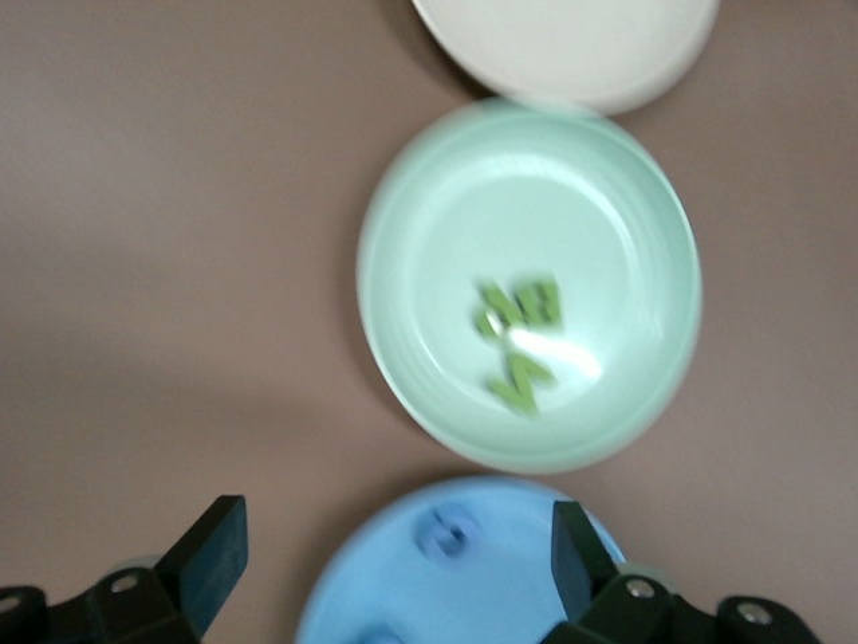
Input: How far is the blue letter at (x=448, y=533) from my fingertips? Reply in plain English.
Output: Estimated at 14.5 cm.
